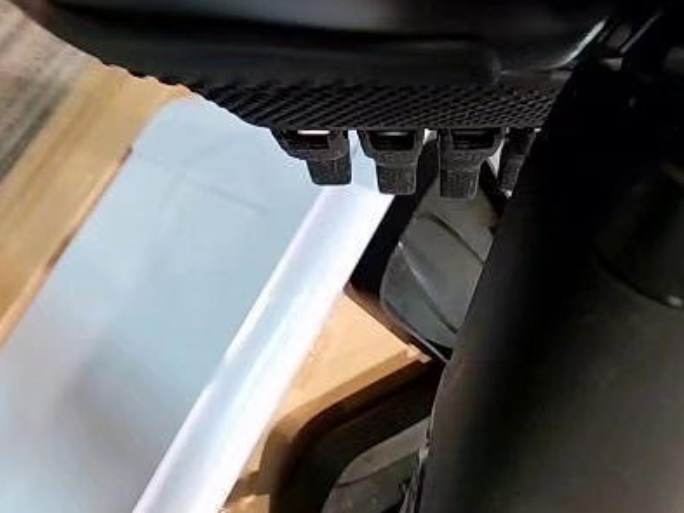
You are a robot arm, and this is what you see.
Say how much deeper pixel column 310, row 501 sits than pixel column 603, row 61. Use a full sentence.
From the camera, pixel column 310, row 501 is more distant than pixel column 603, row 61 by 303 mm.
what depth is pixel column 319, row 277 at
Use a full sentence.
From the lens, pixel column 319, row 277 is about 260 mm away.
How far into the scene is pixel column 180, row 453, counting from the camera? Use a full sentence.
Pixel column 180, row 453 appears at a camera distance of 273 mm.
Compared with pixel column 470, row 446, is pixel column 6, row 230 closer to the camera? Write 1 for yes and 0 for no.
0
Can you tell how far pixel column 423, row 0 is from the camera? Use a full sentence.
Looking through the camera, pixel column 423, row 0 is about 52 mm away.
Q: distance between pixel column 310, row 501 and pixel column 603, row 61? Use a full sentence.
Going straight from pixel column 310, row 501 to pixel column 603, row 61 covers 356 mm.
